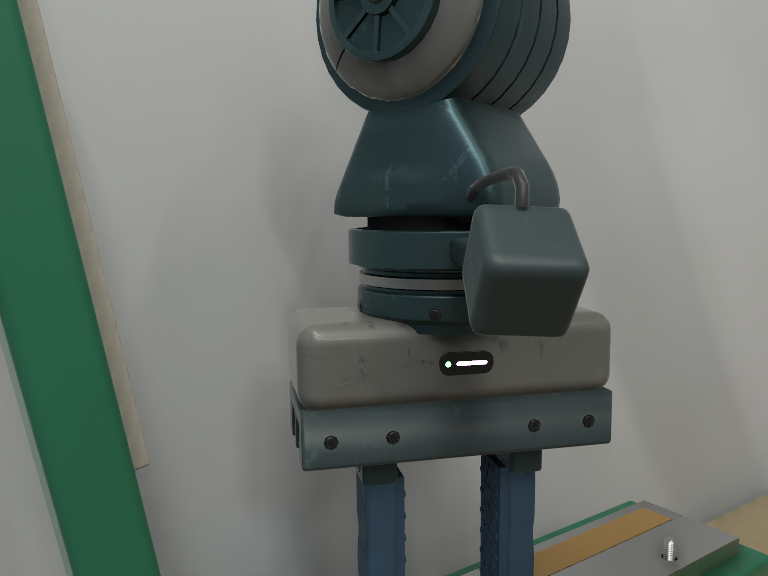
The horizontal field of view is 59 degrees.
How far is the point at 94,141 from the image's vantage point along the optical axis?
0.280 m

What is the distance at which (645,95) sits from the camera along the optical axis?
485 mm

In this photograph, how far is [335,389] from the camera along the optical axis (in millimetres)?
221

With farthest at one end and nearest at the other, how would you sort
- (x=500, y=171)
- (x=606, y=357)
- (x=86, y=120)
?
(x=86, y=120), (x=606, y=357), (x=500, y=171)

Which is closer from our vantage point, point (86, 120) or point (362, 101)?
point (362, 101)

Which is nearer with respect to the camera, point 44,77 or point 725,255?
point 44,77

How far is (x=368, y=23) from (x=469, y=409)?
12.9cm

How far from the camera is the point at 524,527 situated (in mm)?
256

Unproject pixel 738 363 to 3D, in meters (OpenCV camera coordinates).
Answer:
(0.307, 0.065, 0.593)

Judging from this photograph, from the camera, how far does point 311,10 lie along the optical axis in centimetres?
33.1

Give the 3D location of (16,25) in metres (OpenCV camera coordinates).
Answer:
(-0.096, -0.069, 0.179)

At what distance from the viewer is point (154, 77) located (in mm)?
291

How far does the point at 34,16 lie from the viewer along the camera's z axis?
19.1 centimetres

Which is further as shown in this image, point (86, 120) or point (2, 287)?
point (86, 120)

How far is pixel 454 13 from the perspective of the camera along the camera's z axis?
199 millimetres

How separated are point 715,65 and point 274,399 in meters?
0.431

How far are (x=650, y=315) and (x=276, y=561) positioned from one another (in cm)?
32.5

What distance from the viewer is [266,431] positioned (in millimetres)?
337

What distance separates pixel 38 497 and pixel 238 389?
9.3 cm

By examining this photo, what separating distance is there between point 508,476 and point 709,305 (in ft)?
1.245

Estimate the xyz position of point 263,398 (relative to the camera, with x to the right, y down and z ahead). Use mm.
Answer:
(-59, 54, 335)

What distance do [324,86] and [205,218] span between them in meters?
0.090

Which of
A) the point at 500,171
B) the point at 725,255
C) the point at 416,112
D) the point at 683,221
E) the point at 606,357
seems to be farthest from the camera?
the point at 725,255
